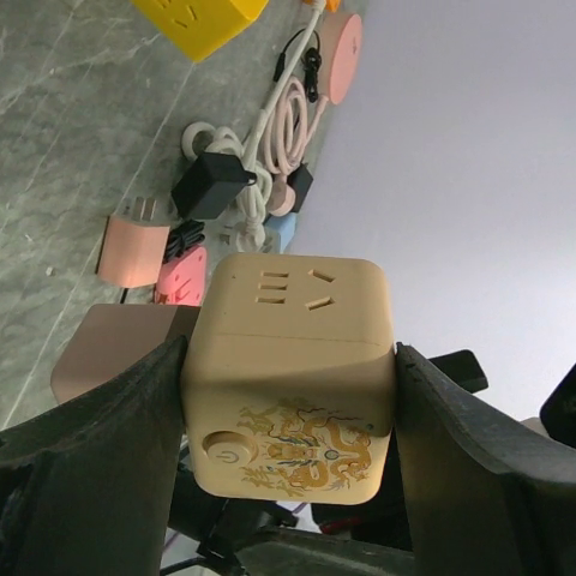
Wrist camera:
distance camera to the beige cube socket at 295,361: 5.2 inches
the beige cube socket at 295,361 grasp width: 2.1 inches
